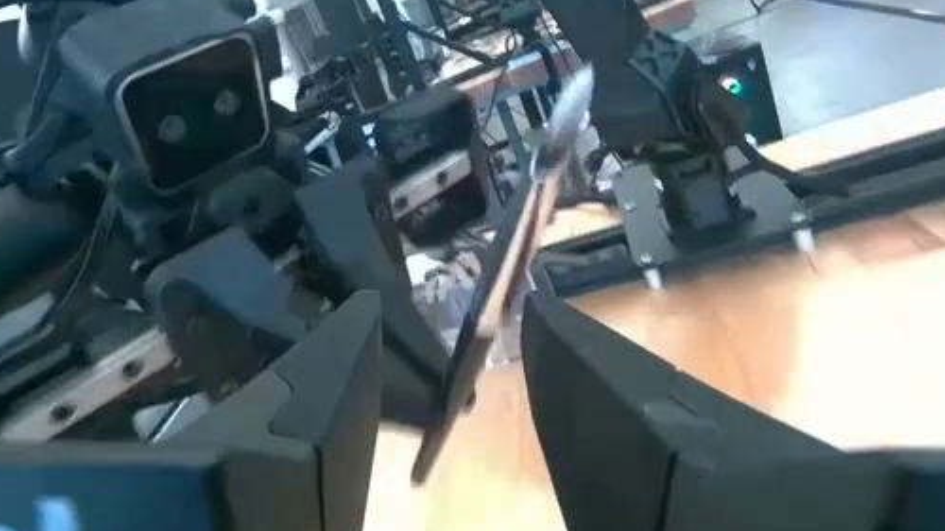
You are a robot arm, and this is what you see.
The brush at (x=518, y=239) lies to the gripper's right.
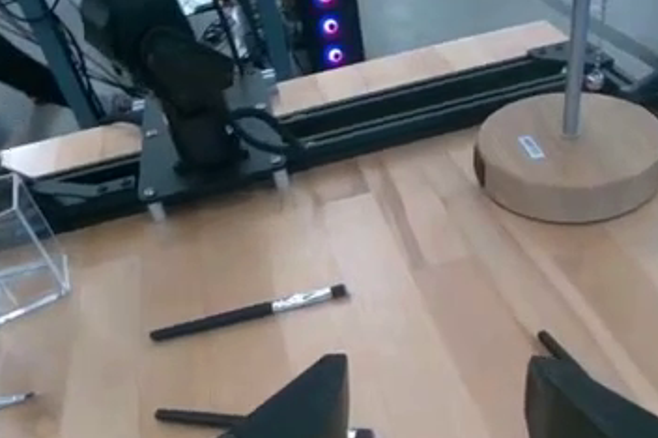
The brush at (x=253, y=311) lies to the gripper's left.
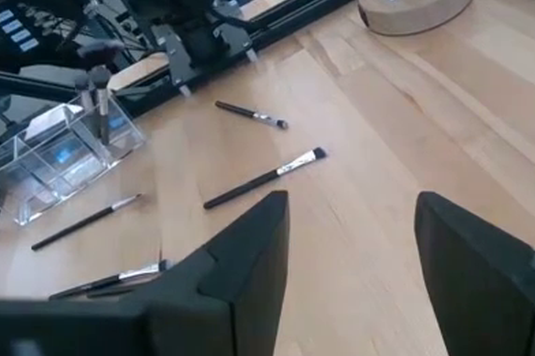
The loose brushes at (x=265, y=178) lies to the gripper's left.
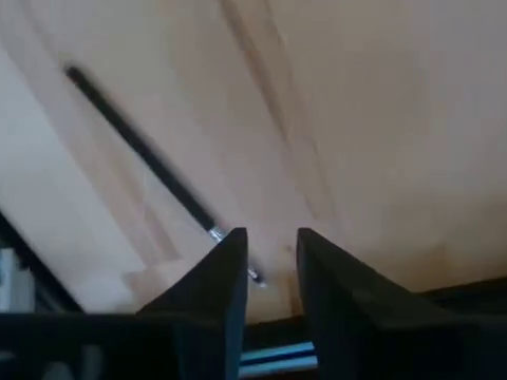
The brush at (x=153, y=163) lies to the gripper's left.
